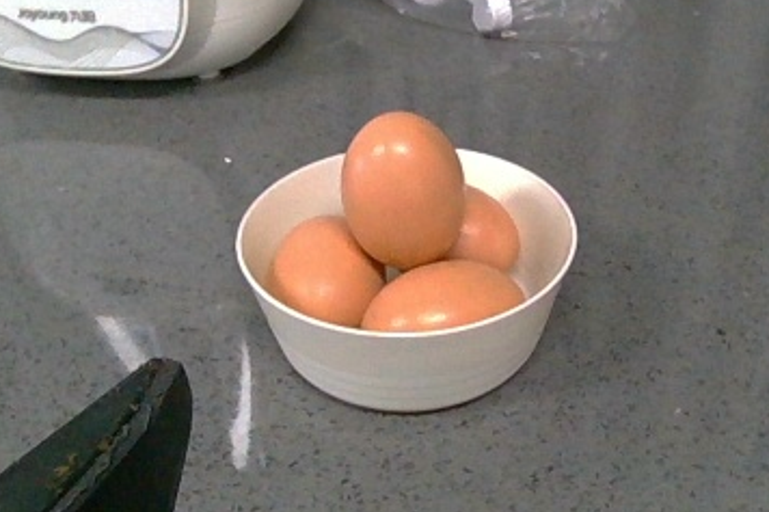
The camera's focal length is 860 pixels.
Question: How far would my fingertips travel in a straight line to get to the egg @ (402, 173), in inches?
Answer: About 7.5 in.

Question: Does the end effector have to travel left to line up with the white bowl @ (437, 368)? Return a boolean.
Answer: true

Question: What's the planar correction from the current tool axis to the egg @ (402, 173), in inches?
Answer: 1.0 in left, then 2.7 in down.

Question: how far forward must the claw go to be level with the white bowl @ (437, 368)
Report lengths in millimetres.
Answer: 132 mm forward.

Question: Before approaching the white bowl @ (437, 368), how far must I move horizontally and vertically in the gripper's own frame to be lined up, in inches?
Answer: 0.5 in left, then 4.6 in down.

